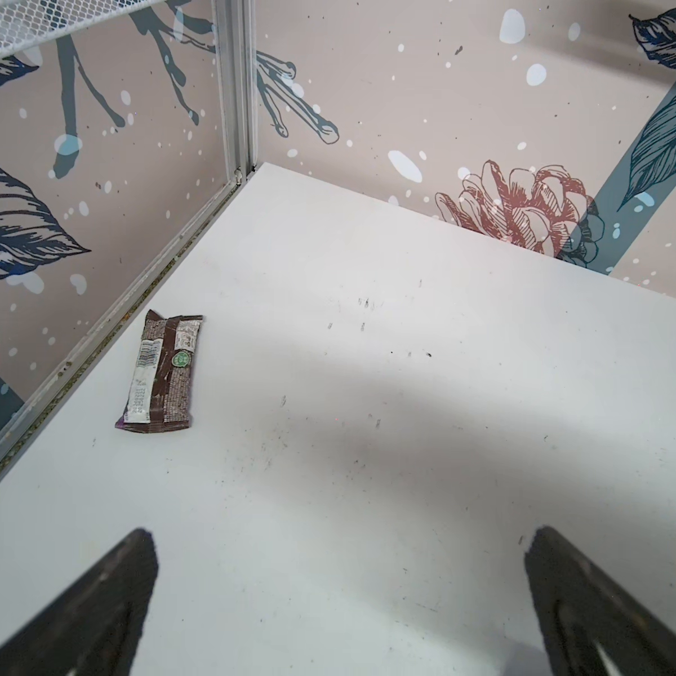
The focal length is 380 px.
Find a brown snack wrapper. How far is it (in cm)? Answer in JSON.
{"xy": [160, 392], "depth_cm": 35.3}
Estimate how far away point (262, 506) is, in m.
0.326
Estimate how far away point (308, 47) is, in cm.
52.7
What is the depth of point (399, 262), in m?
0.538
